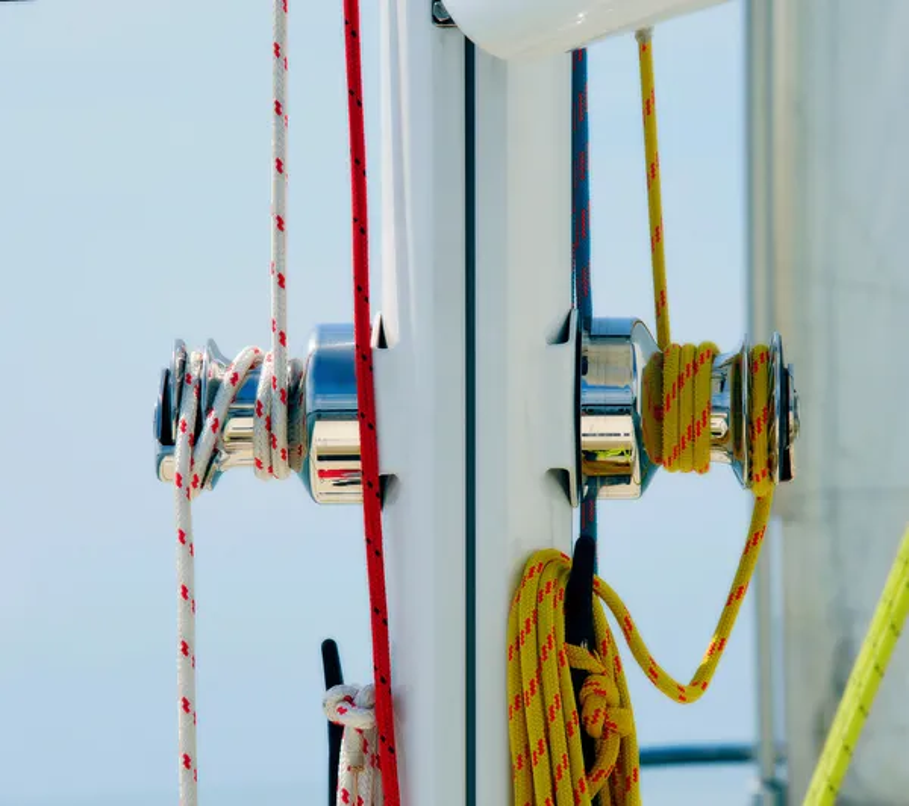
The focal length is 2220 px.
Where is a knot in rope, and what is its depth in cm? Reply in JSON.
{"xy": [600, 712], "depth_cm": 152.6}
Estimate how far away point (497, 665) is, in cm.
149.9
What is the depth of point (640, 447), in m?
1.538
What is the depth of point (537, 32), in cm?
135.0
